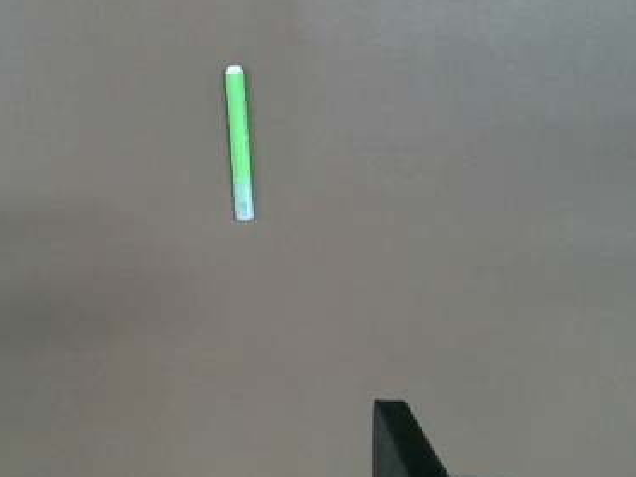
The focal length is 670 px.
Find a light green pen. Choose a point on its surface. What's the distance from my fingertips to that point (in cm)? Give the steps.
Where the fingertips would meet: pixel (179, 415), depth ≈ 16.4 cm
Light green pen: pixel (234, 78), depth ≈ 56.4 cm
Forward = object depth − fingertip depth = 56.4 − 16.4 = 40.0 cm
Right of the fingertips ≈ 2.1 cm
Down from the fingertips ≈ -13.5 cm
Straight-line distance = √(forward² + right² + down²) = √(40.0² + 2.1² + (-13.5)²) = 42.3 cm
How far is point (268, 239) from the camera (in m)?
0.587
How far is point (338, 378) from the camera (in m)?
0.600
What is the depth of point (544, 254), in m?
0.583
